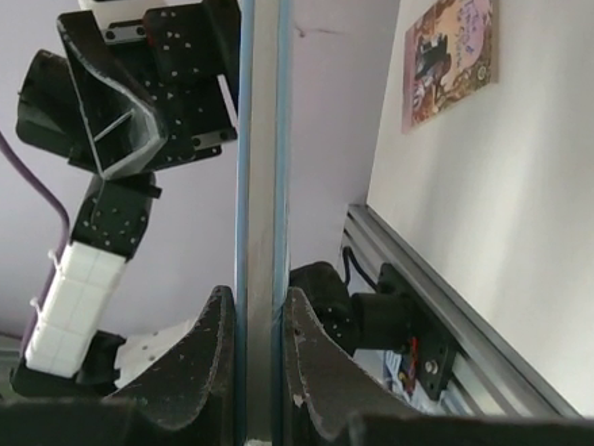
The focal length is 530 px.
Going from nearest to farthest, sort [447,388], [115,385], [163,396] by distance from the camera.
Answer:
[163,396]
[447,388]
[115,385]

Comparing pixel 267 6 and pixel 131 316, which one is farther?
pixel 131 316

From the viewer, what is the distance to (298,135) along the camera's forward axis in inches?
32.44

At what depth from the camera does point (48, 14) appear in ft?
2.338

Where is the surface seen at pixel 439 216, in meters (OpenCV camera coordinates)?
(0.147, -0.006, 0.558)

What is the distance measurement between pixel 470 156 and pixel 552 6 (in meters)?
0.147

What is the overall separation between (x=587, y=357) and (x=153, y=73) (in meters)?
0.333

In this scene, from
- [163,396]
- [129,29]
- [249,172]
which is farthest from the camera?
[129,29]

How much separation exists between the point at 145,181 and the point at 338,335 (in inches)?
9.75

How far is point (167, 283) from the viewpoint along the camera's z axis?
0.875 m

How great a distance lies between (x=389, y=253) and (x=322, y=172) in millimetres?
233

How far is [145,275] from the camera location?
2.837 feet

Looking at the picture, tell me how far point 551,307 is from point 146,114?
30.2 centimetres

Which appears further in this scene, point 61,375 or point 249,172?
point 61,375

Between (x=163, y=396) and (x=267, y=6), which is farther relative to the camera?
(x=267, y=6)

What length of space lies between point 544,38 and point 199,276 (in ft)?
2.073

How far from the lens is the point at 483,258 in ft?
1.537

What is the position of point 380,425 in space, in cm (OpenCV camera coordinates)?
(0.5, 1.3, 3.3)

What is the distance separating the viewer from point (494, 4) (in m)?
0.470

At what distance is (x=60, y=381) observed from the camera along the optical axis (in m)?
0.528

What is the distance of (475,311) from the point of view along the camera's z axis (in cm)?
47.6

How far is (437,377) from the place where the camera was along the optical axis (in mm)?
509

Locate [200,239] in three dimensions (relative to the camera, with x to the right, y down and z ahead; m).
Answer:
(-0.157, 0.028, 0.858)
